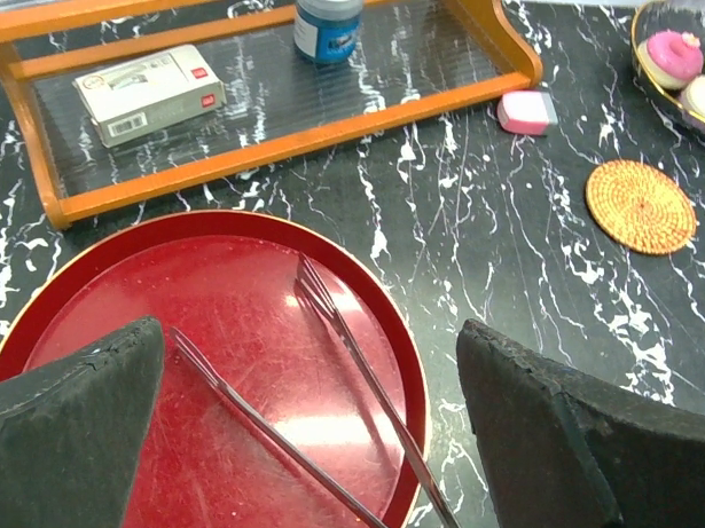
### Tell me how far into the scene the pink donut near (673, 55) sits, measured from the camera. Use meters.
0.564 m

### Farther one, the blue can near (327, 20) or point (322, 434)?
the blue can near (327, 20)

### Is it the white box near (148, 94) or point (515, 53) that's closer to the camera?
the white box near (148, 94)

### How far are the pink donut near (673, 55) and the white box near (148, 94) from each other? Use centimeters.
55.0 cm

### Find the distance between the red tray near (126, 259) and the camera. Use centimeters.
38.7 cm

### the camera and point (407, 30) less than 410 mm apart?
no

